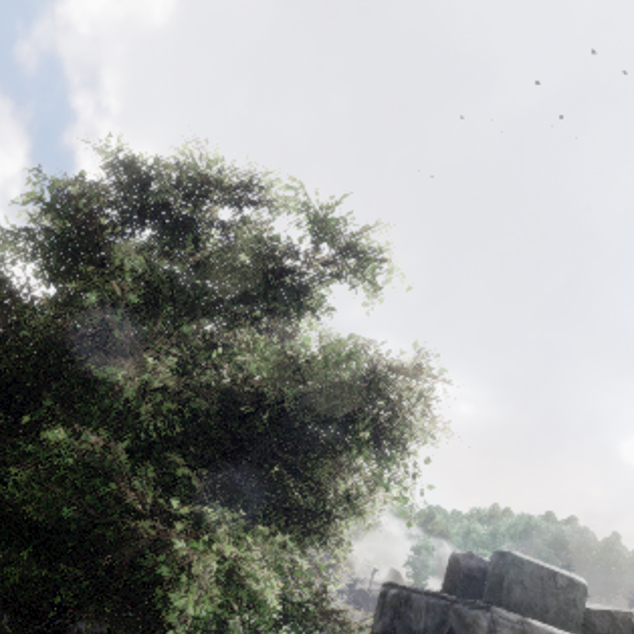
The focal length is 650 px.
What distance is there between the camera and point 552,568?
402cm

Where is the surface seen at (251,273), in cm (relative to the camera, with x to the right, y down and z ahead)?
(-87, -50, 796)

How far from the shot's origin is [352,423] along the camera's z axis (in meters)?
8.14

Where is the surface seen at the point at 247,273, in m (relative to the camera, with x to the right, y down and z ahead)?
(-0.92, -0.51, 8.01)

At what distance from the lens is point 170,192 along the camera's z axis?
859 cm

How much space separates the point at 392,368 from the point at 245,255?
2237 millimetres

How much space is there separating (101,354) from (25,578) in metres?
2.39

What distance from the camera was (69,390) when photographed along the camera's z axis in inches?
231

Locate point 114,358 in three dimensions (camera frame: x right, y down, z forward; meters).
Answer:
(-2.08, 0.43, 6.30)

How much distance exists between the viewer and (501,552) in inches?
160

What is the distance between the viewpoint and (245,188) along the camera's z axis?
9.40 m

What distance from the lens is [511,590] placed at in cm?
386

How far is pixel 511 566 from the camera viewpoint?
12.9 ft

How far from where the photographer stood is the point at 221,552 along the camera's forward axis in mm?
4601
